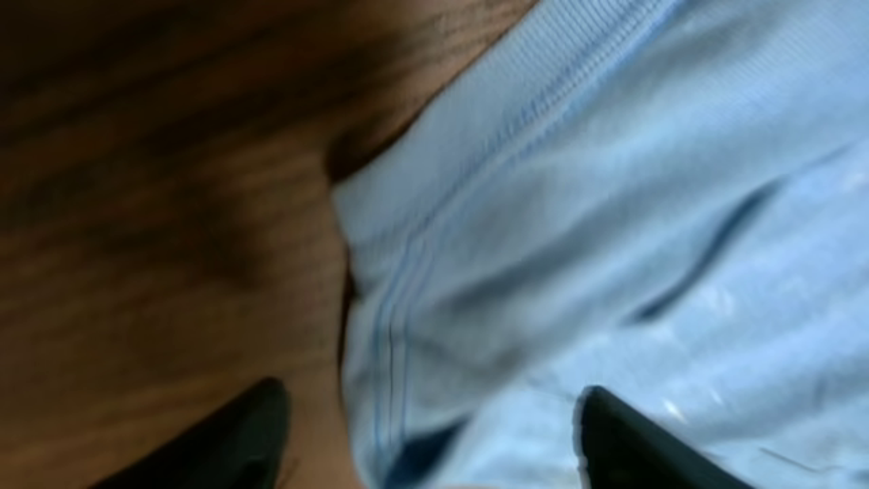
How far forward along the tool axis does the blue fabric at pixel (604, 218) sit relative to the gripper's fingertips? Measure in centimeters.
4.1 cm
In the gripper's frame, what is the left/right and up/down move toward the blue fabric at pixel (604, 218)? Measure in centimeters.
4.7 cm to the right / 2.6 cm up
